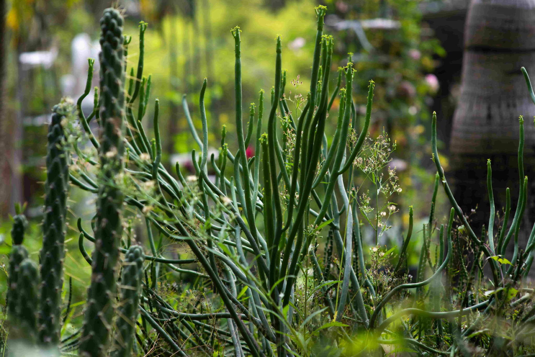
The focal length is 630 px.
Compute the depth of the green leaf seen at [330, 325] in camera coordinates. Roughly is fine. about 1.3 m
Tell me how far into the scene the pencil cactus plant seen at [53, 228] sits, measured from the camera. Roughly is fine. about 1.2 m
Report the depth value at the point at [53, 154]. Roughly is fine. about 1.2 m
